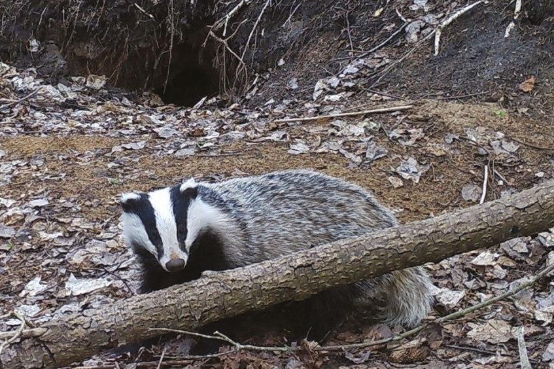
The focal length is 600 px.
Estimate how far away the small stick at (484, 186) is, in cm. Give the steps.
Opposite edges: (487, 164), (481, 203)
Actual size ~ 30.2 cm
Size in pixels = sqrt((487 - 481)**2 + (203 - 164)**2) = 39 px
Depth = focal length * actual size / size in pixels = 600 * 30.2 / 39 = 464.6 cm
